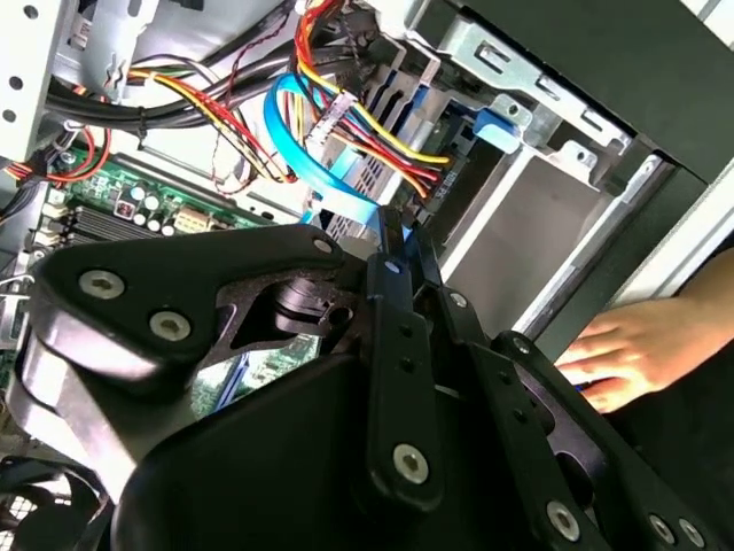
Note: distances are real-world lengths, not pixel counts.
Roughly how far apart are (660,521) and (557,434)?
1.05 inches

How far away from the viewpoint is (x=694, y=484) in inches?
20.54

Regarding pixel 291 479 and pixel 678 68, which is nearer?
pixel 291 479

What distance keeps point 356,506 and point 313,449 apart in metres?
0.01

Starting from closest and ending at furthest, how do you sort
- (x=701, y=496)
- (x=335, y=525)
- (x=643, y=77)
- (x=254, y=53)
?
(x=335, y=525) < (x=643, y=77) < (x=254, y=53) < (x=701, y=496)

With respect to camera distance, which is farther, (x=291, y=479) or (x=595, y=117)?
(x=595, y=117)

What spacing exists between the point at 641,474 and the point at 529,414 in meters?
0.03

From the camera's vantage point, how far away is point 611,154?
0.17 m

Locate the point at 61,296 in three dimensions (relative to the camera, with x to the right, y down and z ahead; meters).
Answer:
(-0.044, 0.003, 0.065)

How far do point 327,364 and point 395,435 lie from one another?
0.93 inches

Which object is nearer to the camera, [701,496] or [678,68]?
[678,68]

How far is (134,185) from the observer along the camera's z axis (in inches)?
11.24

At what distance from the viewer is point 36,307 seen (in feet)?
0.22

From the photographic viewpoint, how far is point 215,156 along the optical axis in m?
0.29

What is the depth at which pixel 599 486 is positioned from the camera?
91mm

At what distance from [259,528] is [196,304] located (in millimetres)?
37

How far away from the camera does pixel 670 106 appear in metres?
0.15

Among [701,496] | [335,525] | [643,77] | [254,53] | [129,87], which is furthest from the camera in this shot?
[701,496]

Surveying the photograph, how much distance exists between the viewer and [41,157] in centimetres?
23.6

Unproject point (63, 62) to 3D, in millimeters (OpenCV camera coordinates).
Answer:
(-142, -99, 211)

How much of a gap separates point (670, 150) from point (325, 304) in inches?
5.52

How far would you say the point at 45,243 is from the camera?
27.5 centimetres

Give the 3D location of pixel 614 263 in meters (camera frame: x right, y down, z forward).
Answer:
(0.101, -0.004, 0.183)
